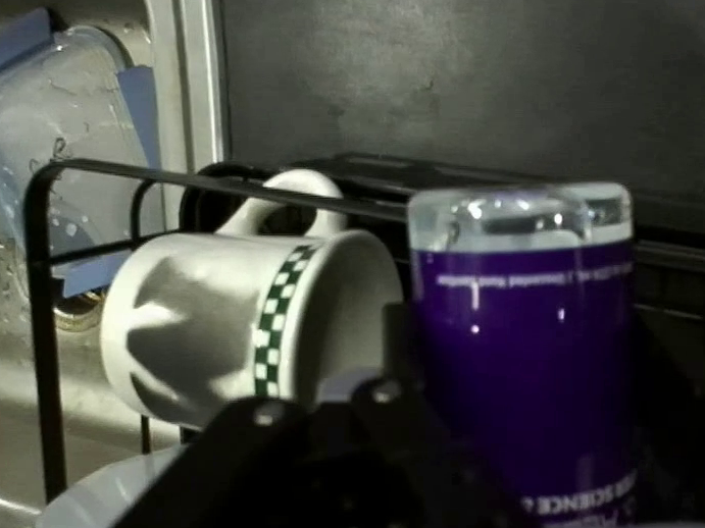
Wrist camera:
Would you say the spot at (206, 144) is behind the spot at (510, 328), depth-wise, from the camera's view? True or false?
True
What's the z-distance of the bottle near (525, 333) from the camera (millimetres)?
140 millimeters
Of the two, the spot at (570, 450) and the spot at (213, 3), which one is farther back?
The spot at (213, 3)
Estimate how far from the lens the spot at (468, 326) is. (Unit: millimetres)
144 millimeters
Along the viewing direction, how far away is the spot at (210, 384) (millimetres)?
254 millimeters
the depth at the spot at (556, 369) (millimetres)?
140 millimeters
